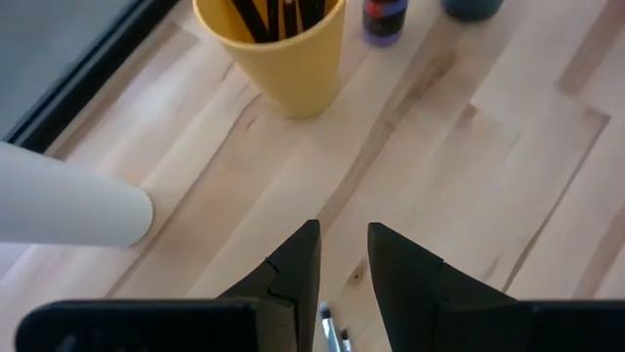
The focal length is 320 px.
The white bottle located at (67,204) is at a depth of 6.9 in.
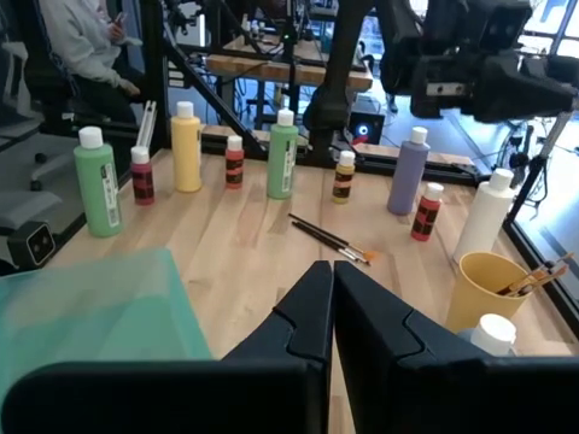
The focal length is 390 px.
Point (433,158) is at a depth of 37.7 in.
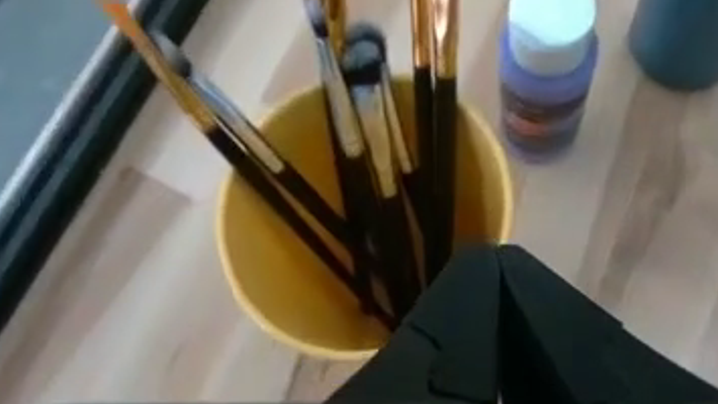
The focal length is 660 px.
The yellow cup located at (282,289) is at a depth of 7.8 in.
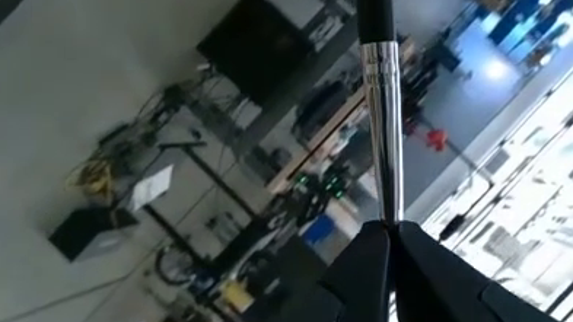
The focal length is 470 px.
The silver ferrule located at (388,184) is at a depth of 3.9 in.
